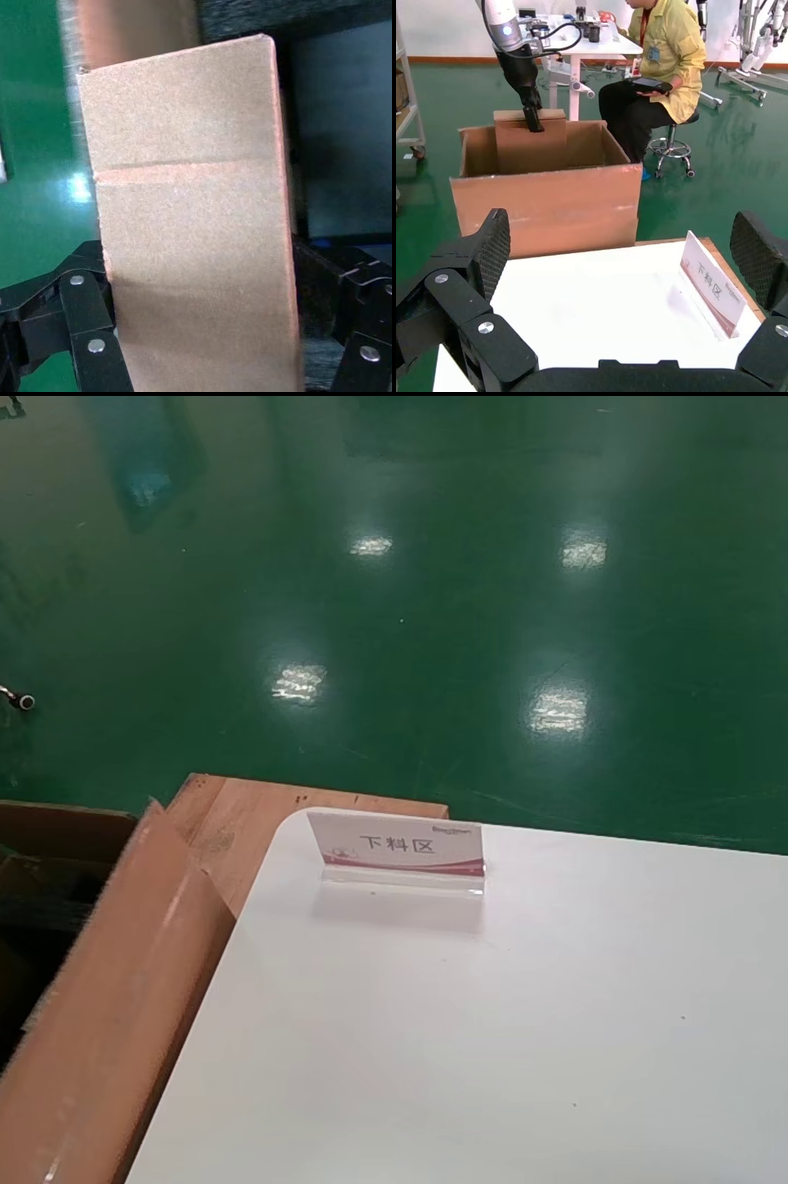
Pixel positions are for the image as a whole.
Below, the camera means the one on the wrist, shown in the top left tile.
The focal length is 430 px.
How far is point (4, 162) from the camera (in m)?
1.197
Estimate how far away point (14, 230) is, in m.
1.250
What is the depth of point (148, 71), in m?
0.117
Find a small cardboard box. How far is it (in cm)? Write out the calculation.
Pixel: (191, 229)
Endpoints: (103, 246), (290, 223)
Apparent span = sqrt((290 - 103)^2 + (246 - 223)^2) = 188 px
Physical span: about 5.4 cm
Depth = focal length * physical span / apparent span = 430 * 5.4 / 188 = 12.4 cm
